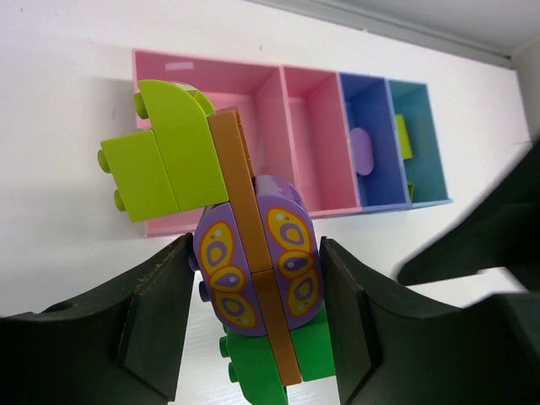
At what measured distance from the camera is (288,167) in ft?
1.147

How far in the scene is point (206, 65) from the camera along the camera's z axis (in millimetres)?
329

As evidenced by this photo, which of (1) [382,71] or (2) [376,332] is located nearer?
(2) [376,332]

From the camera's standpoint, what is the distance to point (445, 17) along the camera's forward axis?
599mm

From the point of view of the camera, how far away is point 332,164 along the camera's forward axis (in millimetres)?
403

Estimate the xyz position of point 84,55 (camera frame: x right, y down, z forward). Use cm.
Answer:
(-19.7, -15.5, 34.3)

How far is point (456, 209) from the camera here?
53.6 centimetres

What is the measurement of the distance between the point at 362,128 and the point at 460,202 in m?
0.229

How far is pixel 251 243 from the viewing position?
0.419ft

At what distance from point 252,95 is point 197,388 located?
33.3 centimetres

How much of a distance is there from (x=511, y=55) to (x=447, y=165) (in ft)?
1.293

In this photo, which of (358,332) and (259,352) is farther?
(259,352)

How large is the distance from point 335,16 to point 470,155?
33.2 cm

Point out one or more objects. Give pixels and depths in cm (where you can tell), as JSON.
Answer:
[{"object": "wide pink tray", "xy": [220, 80], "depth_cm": 36.4}, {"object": "green brick", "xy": [325, 355], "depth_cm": 14.8}, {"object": "yellow-green brick", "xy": [404, 136]}, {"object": "purple brick", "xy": [362, 151], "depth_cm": 42.9}, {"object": "narrow pink tray", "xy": [312, 126], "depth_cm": 43.6}]

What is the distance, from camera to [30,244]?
29.6 cm

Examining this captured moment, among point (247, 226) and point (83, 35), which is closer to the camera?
point (247, 226)

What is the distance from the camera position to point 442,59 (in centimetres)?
59.2

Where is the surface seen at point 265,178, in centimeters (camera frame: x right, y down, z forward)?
(-0.3, -1.1, 14.5)
